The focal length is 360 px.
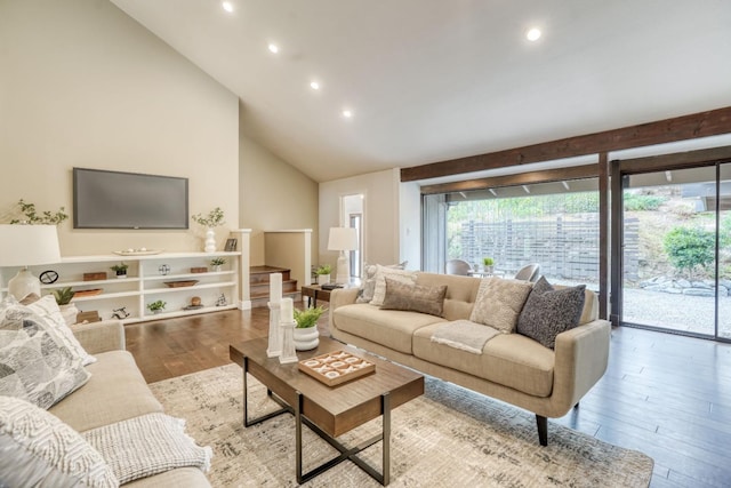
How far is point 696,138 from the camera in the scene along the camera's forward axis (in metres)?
3.76

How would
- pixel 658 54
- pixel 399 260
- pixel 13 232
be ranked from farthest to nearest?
pixel 399 260
pixel 658 54
pixel 13 232

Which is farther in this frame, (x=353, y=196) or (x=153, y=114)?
(x=353, y=196)

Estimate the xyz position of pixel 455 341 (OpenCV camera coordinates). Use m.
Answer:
(0.62, 0.67, 2.46)

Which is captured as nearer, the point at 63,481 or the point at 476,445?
the point at 63,481

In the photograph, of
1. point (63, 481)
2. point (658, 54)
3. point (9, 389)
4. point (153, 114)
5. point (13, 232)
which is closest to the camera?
point (63, 481)

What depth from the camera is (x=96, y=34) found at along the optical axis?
4773 millimetres

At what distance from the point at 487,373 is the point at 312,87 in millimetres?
4347

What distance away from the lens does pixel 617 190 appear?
188 inches

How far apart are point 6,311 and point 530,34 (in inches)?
162

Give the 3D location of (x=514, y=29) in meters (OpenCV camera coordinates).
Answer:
(1.35, -1.94, 3.24)

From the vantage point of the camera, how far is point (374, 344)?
10.2 feet

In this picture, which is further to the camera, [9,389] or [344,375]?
[344,375]

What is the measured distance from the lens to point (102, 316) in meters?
4.79

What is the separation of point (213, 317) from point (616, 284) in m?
5.62

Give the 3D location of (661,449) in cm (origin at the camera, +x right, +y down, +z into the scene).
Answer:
(167, 116, 202)

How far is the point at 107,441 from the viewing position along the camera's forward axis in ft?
4.12

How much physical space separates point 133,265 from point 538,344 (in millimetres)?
5226

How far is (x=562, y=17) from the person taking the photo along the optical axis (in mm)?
2992

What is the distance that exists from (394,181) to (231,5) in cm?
371

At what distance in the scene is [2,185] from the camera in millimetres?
4266

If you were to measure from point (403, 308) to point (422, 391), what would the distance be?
53.5 inches

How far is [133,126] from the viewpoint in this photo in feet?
16.5
